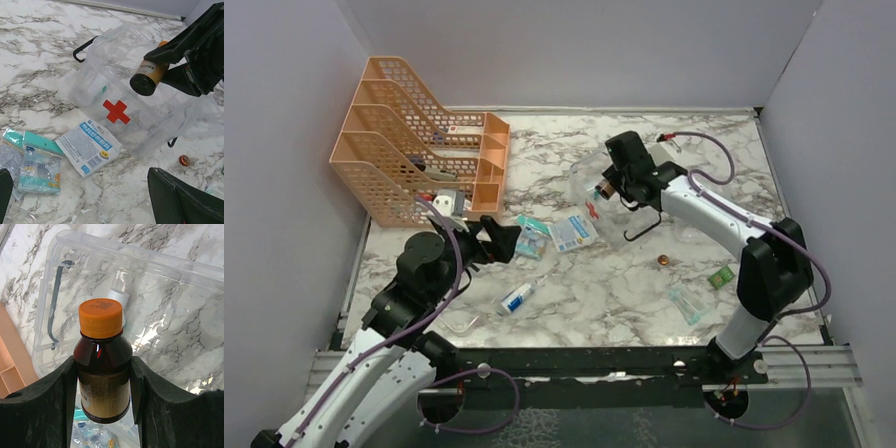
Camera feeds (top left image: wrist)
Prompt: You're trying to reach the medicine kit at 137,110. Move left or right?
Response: Right

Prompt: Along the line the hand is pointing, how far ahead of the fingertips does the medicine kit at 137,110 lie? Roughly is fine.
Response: 22 cm

